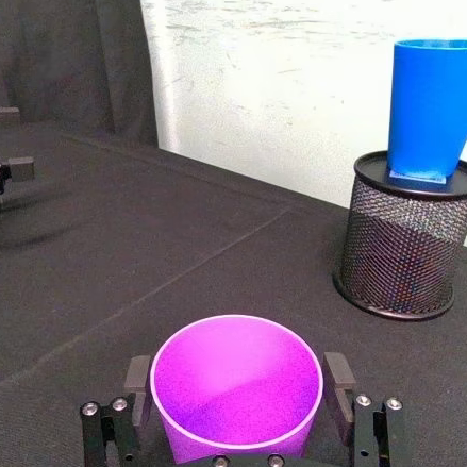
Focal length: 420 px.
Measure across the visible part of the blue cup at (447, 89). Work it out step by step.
Real span ≈ 9.5 cm
Edge pixels: (442, 177), (450, 39)
Span in pixels = √((450 - 442)² + (177 - 39)²) = 138 px
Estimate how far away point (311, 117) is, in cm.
76.1
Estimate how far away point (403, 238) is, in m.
0.273
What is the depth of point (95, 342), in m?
0.288
